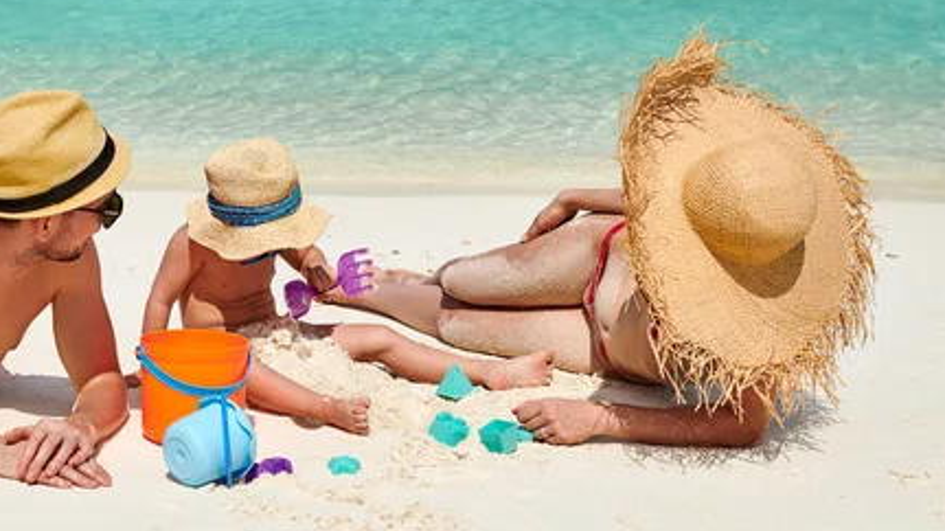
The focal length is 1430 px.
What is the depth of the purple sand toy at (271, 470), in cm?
380.9
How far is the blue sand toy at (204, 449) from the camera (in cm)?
366.4
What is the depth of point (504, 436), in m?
4.000
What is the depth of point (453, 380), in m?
4.461
